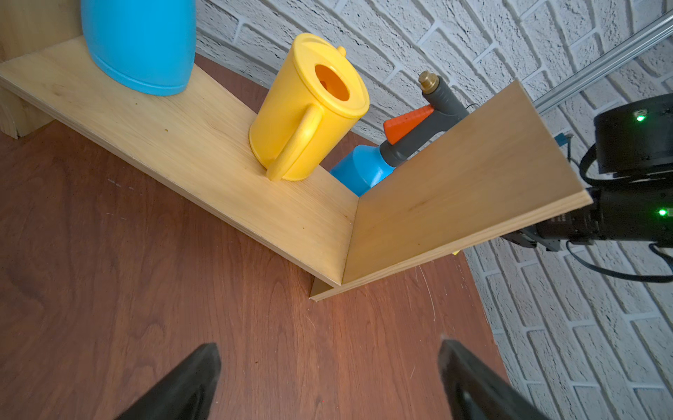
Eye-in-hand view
The sideways correction needed to align the end effector with the yellow watering can is 13mm to the left.
The yellow watering can lies ahead of the gripper tips, along the gripper axis, by 173mm.
For alignment with the blue pump sprayer at (370, 162), the direction of travel is right.
The picture puts the blue pump sprayer at (370, 162) at a depth of 373mm.
